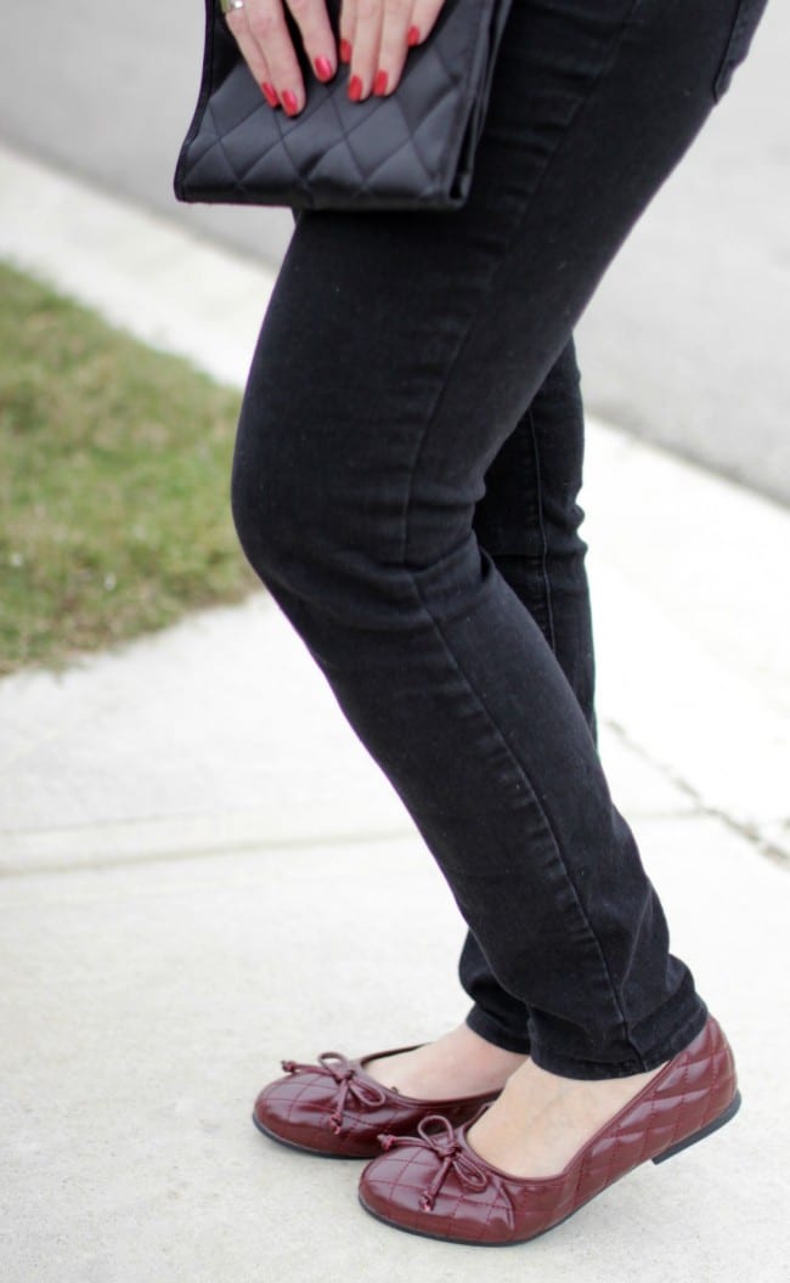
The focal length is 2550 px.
The distance from the camera to the burgundy ballet flat @ (534, 1207) is 151 centimeters.
The camera sees the point at (182, 829) at a depth of 204 centimeters.
The photo places the bow on shoe @ (443, 1152) at a depth of 153 centimeters.
The range from the camera to the shoe sole @ (581, 1205) is 153 centimeters.
